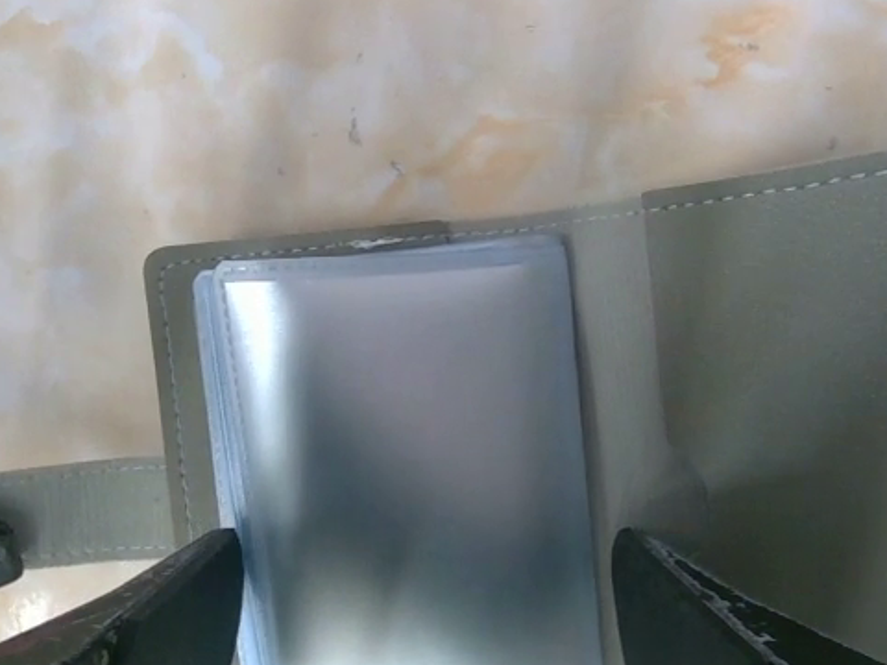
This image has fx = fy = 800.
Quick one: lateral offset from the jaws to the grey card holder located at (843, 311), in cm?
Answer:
6.4 cm to the right or so.
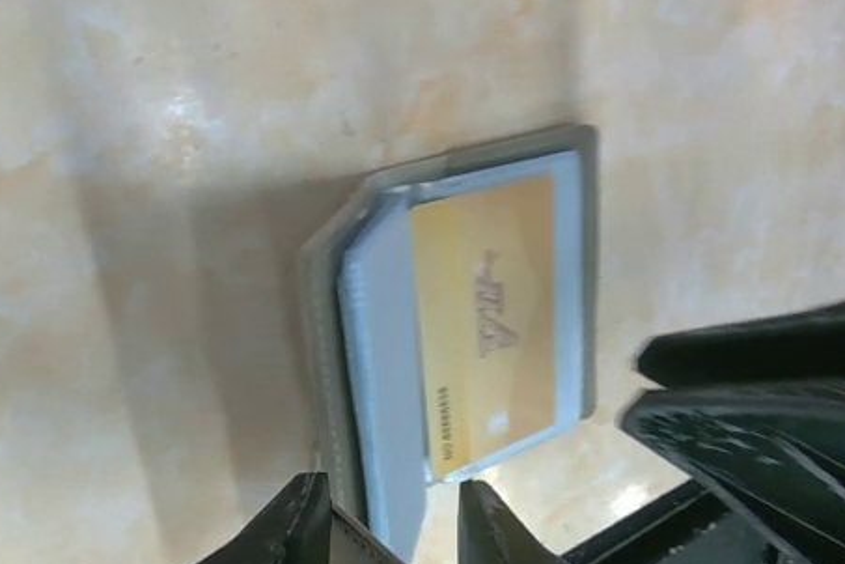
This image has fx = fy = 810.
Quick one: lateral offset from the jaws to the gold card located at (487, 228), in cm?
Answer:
2.9 cm to the right or so.
